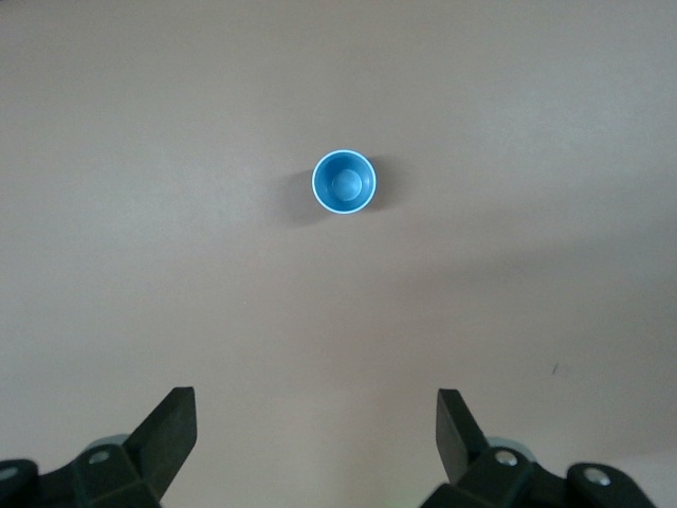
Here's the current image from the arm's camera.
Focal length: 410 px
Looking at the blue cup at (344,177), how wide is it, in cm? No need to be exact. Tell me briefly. The true width of the blue cup at (344,177) is 9 centimetres.
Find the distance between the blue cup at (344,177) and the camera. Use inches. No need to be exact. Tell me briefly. From the lens, the blue cup at (344,177) is about 24 inches away.
